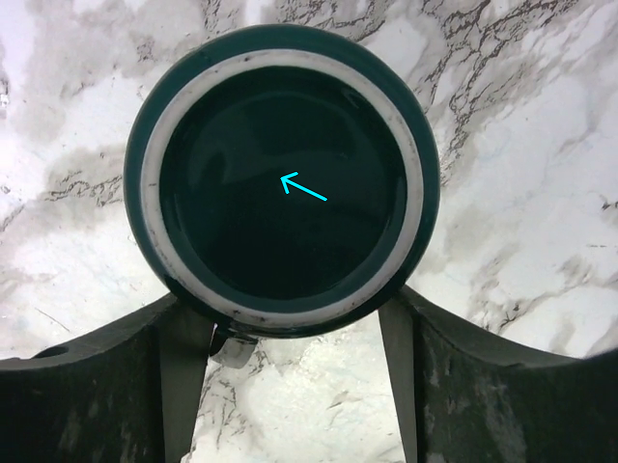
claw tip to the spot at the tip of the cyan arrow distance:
5.6 cm
